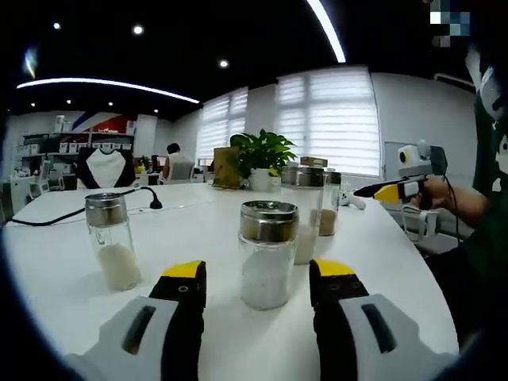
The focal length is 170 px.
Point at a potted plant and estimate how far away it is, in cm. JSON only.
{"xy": [263, 154], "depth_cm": 89.0}
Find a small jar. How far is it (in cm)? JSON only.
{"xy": [268, 222], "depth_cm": 10.3}
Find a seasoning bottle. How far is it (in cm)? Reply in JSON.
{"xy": [302, 182], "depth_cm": 18.1}
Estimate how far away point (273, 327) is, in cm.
9.3
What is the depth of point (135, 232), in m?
0.23
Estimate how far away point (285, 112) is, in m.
2.58
